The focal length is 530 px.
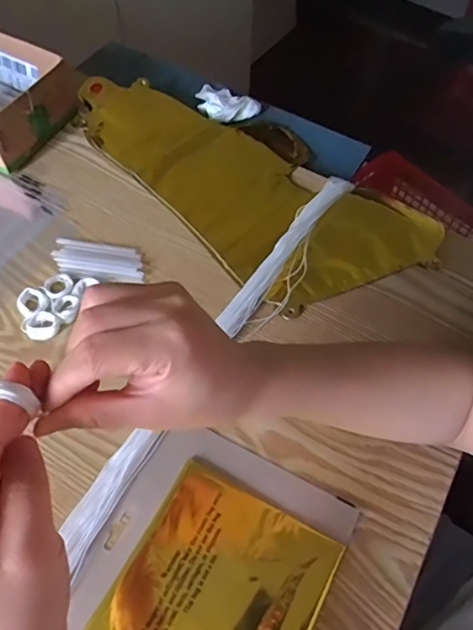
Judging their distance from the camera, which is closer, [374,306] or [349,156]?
[374,306]

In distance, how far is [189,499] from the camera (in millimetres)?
404

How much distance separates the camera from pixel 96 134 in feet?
1.997

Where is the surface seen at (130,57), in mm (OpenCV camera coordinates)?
(-149, -364, 734)

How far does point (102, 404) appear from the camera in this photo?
24.7 centimetres

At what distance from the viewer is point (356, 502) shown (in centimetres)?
40.9

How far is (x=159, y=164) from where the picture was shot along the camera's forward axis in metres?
0.586

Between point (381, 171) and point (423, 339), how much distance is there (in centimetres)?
65.0

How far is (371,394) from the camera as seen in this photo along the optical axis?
0.339m

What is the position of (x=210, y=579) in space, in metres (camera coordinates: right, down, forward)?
(-0.018, 0.184, 0.378)

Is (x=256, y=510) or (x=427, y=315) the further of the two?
(x=427, y=315)

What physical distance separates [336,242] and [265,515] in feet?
0.891

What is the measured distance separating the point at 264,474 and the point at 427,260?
271mm

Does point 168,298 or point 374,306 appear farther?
point 374,306

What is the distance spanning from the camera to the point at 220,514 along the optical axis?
1.313ft

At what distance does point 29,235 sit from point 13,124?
0.129 m

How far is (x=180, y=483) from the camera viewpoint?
0.411 m

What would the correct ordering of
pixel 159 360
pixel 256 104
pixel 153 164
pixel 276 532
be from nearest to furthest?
pixel 159 360, pixel 276 532, pixel 153 164, pixel 256 104

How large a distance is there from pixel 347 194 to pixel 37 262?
32.9 centimetres

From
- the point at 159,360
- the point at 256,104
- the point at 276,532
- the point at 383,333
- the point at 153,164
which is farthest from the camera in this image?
the point at 256,104

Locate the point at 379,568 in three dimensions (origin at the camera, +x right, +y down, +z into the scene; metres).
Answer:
(0.104, 0.183, 0.386)

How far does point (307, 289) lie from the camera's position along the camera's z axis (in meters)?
0.505

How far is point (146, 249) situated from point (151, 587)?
30.0 cm
